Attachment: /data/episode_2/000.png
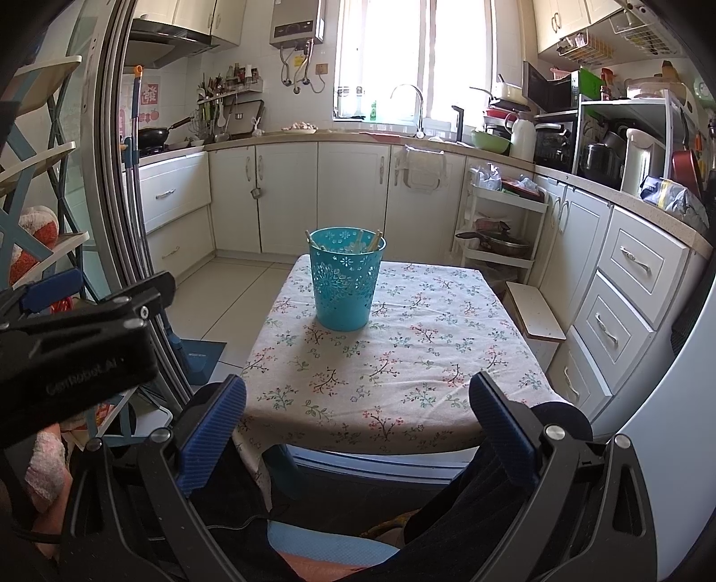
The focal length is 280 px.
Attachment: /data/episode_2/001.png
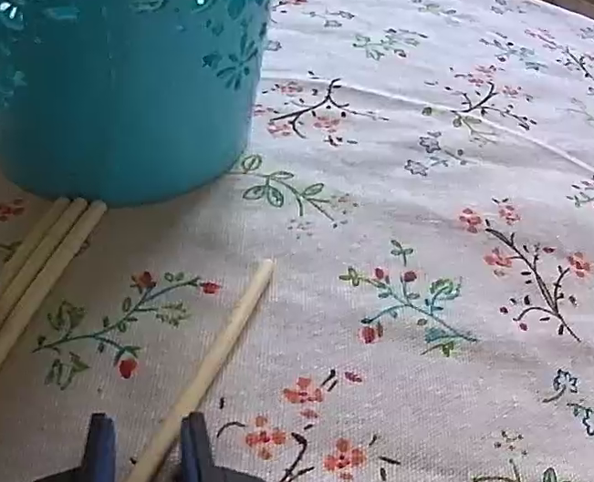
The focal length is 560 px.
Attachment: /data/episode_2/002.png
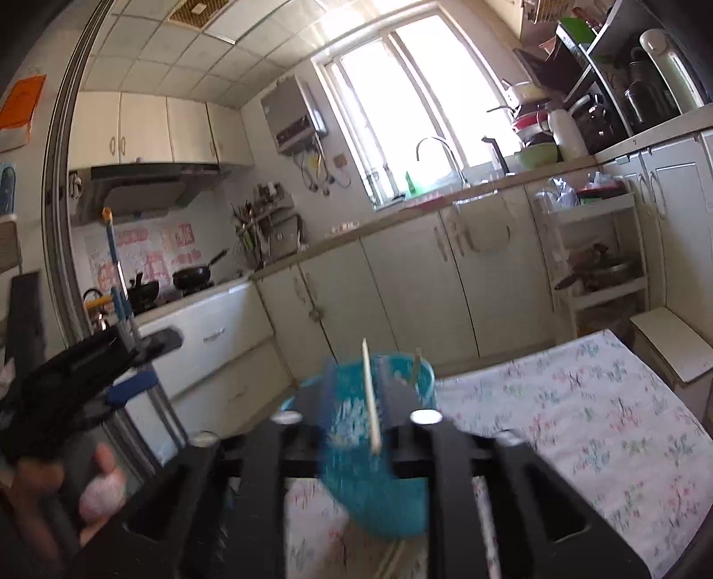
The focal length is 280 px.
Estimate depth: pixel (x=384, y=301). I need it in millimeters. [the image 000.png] 588mm
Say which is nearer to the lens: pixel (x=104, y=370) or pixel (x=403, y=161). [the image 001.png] pixel (x=104, y=370)
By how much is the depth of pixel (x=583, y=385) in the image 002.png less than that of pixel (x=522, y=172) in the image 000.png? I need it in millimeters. 817mm
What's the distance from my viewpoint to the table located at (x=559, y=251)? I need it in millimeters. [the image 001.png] 190mm
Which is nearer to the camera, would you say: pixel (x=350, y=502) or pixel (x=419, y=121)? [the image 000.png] pixel (x=350, y=502)
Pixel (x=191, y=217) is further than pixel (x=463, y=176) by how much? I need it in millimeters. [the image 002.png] 446mm
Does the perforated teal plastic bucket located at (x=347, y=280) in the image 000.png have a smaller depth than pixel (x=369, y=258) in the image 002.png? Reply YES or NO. YES
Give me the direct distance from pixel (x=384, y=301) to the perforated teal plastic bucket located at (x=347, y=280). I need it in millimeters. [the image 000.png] 174mm
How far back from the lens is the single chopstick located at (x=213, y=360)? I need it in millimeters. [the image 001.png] 141mm
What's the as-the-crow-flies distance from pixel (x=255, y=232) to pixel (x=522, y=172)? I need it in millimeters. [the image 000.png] 1518mm
